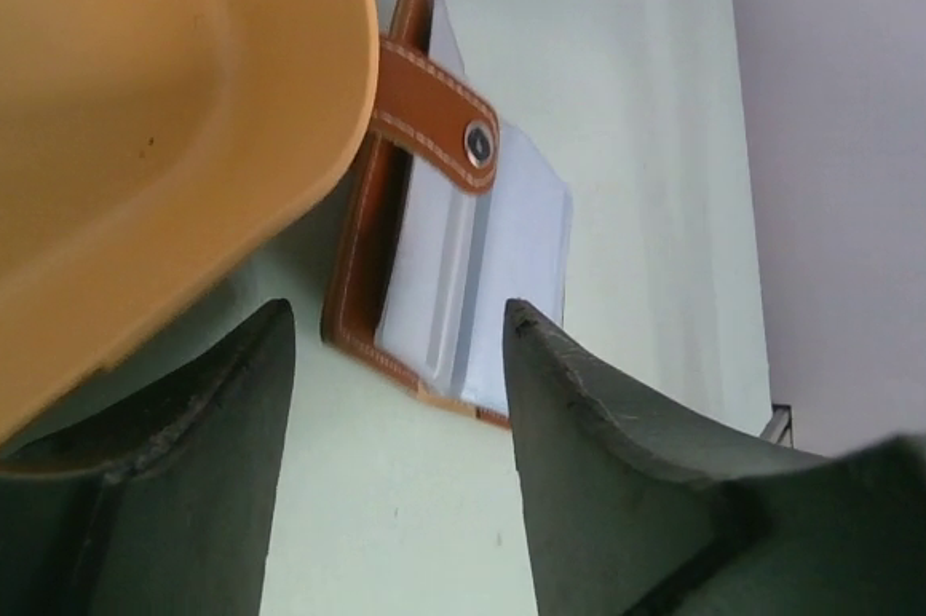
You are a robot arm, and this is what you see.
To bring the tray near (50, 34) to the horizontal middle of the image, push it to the right.
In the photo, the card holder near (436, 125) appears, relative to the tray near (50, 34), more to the right.
